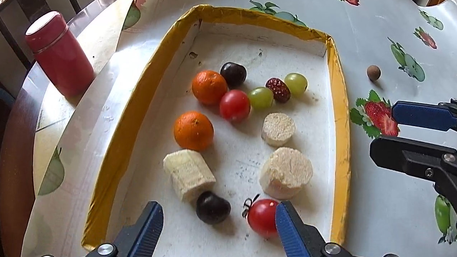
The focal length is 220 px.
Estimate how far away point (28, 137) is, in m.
0.272
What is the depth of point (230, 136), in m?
0.215
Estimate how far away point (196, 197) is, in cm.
17.6
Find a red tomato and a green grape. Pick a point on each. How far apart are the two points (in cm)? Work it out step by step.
Red tomato: pixel (234, 104), depth ≈ 20.3 cm
Green grape: pixel (296, 81), depth ≈ 22.1 cm
Offset across the image ≈ 7.6 cm
Depth offset = 22.1 - 20.3 = 1.8 cm
Total distance = √(offset across the image² + depth offset²) = √(7.6² + 1.8²) = 7.8 cm
